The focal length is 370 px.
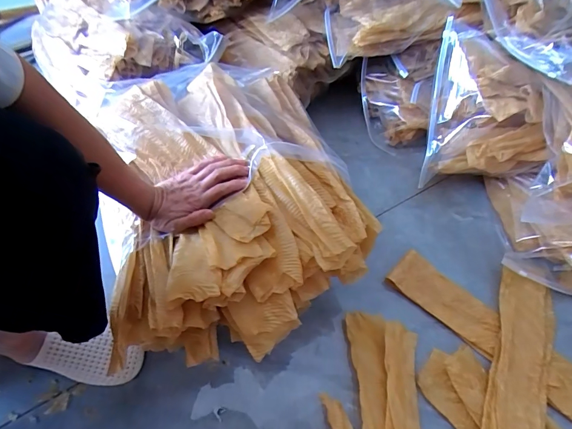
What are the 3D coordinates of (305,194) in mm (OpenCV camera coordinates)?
(26, -27, 493)

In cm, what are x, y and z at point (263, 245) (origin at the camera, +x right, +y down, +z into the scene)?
(-2.8, 3.8, 45.8)

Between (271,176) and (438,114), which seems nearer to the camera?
(271,176)

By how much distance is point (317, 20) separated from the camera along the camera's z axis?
2.450 ft

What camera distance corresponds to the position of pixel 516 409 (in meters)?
0.529

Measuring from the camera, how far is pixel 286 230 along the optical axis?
1.549 ft

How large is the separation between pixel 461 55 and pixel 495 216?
0.322m

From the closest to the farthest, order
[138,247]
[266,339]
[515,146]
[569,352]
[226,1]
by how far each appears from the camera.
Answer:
[266,339]
[138,247]
[569,352]
[515,146]
[226,1]

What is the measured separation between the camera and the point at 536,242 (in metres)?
0.653

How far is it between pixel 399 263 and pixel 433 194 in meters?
0.194

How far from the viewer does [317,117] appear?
839 millimetres

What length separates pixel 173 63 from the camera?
27.51 inches

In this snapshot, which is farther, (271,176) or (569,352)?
(569,352)

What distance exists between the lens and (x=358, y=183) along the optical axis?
0.789m

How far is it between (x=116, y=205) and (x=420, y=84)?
65.8cm

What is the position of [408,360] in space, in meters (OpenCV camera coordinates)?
(0.193, 0.229, 0.574)

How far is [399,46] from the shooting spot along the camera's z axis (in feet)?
2.475

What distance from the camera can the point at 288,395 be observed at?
0.562 metres

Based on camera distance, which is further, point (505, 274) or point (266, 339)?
point (505, 274)

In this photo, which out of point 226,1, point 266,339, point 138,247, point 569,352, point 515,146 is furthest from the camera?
point 226,1

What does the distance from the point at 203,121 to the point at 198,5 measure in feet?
1.113

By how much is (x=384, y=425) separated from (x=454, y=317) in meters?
0.223

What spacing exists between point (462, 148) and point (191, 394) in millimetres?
652
